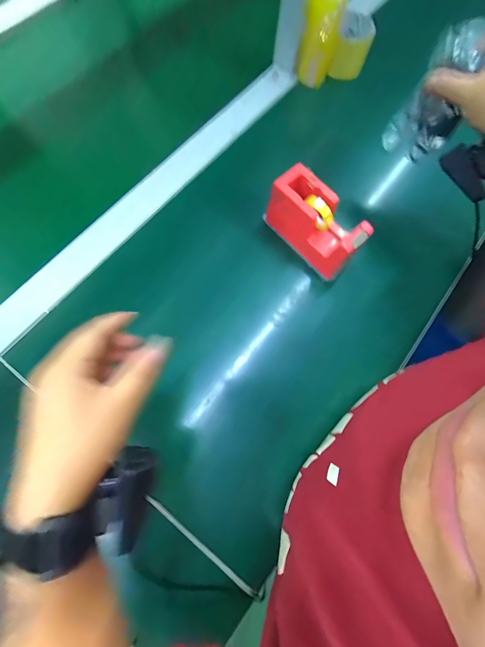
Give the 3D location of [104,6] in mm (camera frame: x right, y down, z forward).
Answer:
(-302, -694, 636)

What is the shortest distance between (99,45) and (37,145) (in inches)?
15.50

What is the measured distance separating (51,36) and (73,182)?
37.4 cm

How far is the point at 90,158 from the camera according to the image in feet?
3.094

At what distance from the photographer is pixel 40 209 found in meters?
1.037

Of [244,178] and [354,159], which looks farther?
[244,178]

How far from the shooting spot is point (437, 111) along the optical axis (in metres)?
0.338

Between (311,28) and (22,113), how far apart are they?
898mm

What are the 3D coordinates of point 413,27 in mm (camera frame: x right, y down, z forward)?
(206, -359, 352)

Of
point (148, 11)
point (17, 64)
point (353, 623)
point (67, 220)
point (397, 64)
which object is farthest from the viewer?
point (67, 220)

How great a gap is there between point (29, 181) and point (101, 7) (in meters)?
0.581

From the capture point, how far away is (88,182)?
0.993 meters

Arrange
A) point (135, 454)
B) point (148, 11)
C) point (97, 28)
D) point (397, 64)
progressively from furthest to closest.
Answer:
1. point (97, 28)
2. point (148, 11)
3. point (397, 64)
4. point (135, 454)

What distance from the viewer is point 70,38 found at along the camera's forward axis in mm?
716

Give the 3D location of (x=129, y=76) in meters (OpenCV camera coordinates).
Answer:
(-0.287, -0.624, 0.734)

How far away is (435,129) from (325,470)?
42.1cm

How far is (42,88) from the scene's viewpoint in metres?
0.829

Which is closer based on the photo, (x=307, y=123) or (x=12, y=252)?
(x=307, y=123)

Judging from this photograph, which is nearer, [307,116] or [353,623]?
[353,623]

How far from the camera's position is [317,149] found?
51.9 centimetres

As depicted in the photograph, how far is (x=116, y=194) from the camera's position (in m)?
1.007

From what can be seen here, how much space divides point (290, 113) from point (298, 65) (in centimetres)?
7.7

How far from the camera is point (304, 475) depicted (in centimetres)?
27.9
